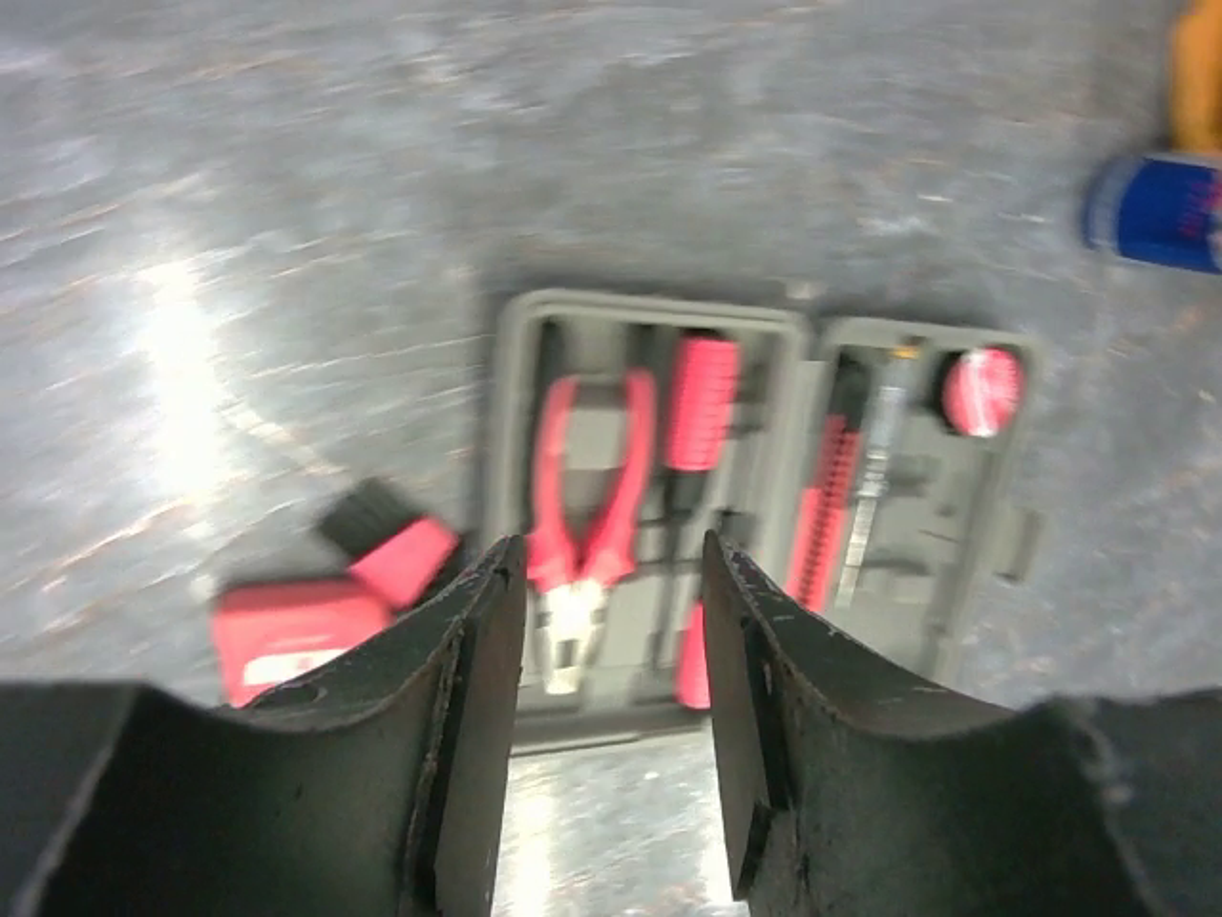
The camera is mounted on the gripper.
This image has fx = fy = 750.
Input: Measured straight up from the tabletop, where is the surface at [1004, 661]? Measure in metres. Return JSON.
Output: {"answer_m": 0.000}
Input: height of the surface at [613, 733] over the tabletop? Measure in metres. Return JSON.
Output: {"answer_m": 0.020}
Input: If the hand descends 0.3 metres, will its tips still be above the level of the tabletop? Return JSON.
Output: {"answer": false}
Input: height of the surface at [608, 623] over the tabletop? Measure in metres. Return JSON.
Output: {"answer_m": 0.020}
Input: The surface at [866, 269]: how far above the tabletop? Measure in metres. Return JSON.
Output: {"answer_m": 0.000}
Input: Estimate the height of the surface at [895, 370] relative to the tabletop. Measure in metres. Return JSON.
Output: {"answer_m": 0.016}
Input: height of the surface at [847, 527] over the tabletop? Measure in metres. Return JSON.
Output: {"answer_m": 0.017}
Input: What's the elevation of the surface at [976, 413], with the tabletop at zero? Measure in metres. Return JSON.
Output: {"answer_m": 0.023}
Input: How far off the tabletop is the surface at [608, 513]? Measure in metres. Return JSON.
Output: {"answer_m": 0.021}
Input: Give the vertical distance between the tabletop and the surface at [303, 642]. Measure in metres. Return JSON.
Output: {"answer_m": 0.022}
